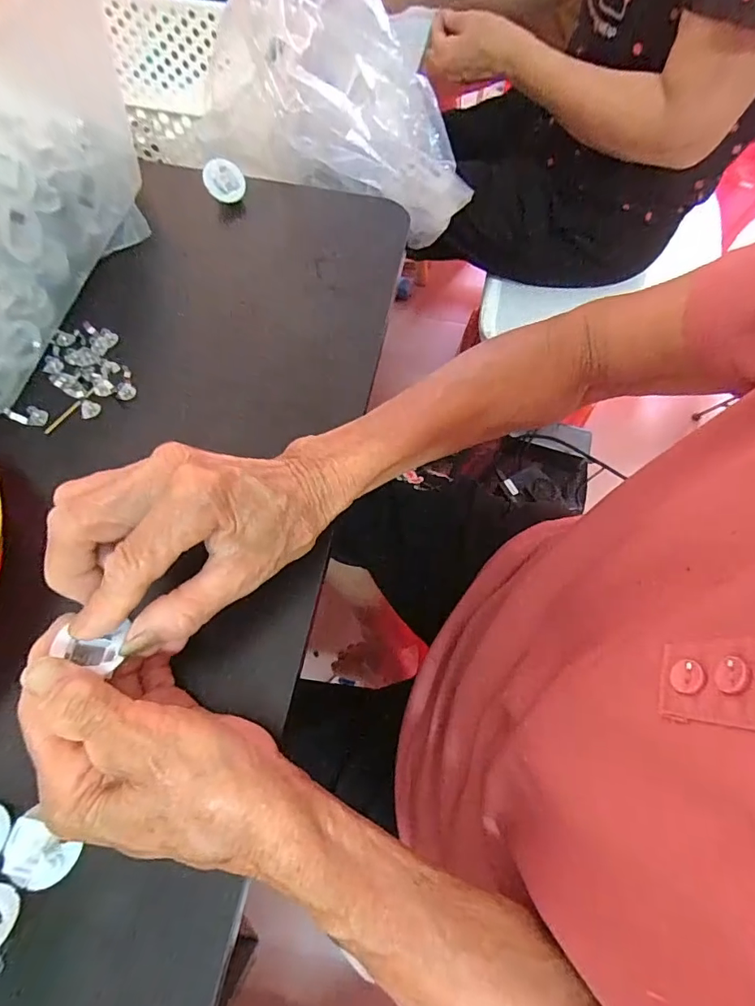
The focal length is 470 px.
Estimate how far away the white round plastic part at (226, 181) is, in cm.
38.5
